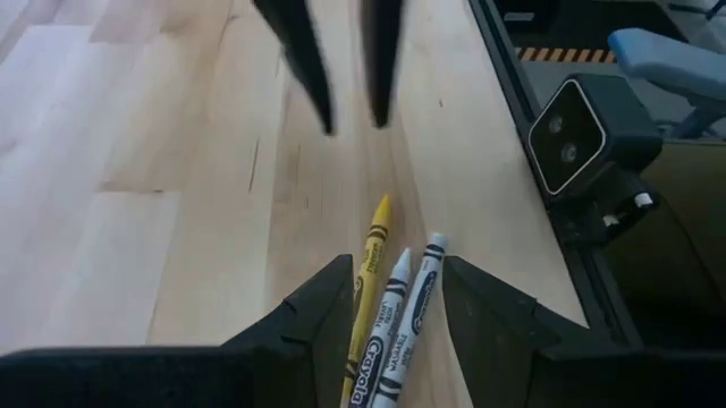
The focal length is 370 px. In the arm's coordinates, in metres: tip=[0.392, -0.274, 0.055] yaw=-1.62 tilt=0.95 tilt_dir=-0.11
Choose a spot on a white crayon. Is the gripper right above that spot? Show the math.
White crayon: pixel (412, 319)
Spot straight below the gripper: (381, 319)
Gap right in the picture ~ 0.013 m
Gap up in the picture ~ 0.000 m
Picture right, in the arm's axes = (cos(yaw), sin(yaw)) = (cos(-1.62), sin(-1.62)) = (-0.049, -0.999)
Picture up, in the arm's axes = (-sin(yaw), cos(yaw)) = (0.999, -0.049)
Move = gap right * picture right + gap up * picture up = 0.013 * (-0.049, -0.999) + 0.000 * (0.999, -0.049) = (-0.001, -0.013) m
Goal = tip + move = (0.392, -0.274) + (-0.001, -0.013) = (0.391, -0.287) m
Distance to move = sqrt((-0.001)**2 + (-0.013)**2) = 0.013 m
Lined up (within 0.02 m)? 0.013 < 0.02, so yes
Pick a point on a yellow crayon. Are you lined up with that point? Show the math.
Yellow crayon: pixel (364, 295)
Spot straight below the gripper: (381, 319)
Gap right in the picture ~ -0.007 m
Gap up in the picture ~ 0.011 m
Picture right, in the arm's axes = (cos(yaw), sin(yaw)) = (cos(-1.62), sin(-1.62)) = (-0.049, -0.999)
Picture up, in the arm's axes = (-sin(yaw), cos(yaw)) = (0.999, -0.049)
Move = gap right * picture right + gap up * picture up = -0.007 * (-0.049, -0.999) + 0.011 * (0.999, -0.049) = (0.011, 0.006) m
Goal = tip + move = (0.392, -0.274) + (0.011, 0.006) = (0.403, -0.268) m
Distance to move = sqrt(0.011**2 + 0.006**2) = 0.013 m
Lined up (within 0.02 m)? 0.013 < 0.02, so yes
